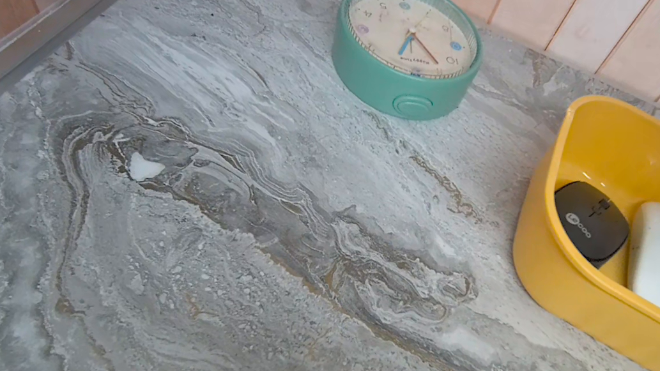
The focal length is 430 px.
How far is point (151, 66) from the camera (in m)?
0.311
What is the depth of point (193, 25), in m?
0.342
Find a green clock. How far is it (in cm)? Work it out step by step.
Pixel: (405, 50)
Endpoints: (336, 28), (476, 71)
Span in pixels = √((476 - 336)² + (71 - 28)²) = 146 px
Physical span ≈ 11.4 cm
Distance from the camera = focal length × physical span / span in pixels = 430 × 11.4 / 146 = 33.6 cm
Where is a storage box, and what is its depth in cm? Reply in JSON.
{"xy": [618, 149], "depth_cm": 33.6}
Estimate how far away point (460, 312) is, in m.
0.271
